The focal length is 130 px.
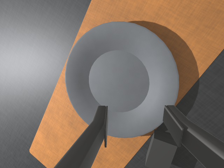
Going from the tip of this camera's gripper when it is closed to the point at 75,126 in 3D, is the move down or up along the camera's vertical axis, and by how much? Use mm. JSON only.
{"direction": "down", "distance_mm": 69}

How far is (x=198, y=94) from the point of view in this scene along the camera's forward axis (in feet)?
0.729

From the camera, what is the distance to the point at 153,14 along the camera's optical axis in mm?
220

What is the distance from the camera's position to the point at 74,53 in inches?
10.21

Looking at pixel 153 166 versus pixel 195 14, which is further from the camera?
pixel 153 166

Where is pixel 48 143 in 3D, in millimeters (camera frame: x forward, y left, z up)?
(360, 171, -161)

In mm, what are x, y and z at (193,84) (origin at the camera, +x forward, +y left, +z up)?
(221, -134, 0)

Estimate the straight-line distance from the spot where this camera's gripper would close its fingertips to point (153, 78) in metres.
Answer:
0.106

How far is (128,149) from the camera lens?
284 mm

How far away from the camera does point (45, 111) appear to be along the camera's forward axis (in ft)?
1.120

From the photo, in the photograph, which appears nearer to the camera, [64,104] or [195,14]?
[195,14]

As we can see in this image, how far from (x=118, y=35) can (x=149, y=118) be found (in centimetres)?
15.5

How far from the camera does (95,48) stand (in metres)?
0.254

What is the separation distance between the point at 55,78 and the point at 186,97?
0.272 metres

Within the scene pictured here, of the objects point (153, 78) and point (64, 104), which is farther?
point (64, 104)

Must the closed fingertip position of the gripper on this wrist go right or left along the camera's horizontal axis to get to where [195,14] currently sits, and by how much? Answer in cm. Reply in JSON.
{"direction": "right", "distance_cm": 9.9}

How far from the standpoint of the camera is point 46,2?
279mm

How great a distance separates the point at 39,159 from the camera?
0.386 m

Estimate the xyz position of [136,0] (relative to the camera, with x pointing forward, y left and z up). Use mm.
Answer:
(224, -41, 139)

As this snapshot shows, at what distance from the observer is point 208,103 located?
22.0 cm

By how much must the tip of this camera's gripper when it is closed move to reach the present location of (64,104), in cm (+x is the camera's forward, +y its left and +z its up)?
(17.0, 13.9, -1.7)

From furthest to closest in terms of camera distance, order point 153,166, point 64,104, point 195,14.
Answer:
point 64,104 → point 153,166 → point 195,14

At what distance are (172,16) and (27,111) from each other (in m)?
0.400

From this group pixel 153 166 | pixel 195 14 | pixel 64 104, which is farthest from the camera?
pixel 64 104

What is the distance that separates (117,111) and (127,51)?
11.9cm

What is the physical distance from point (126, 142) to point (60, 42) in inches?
10.04

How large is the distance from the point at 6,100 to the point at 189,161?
47.4 centimetres
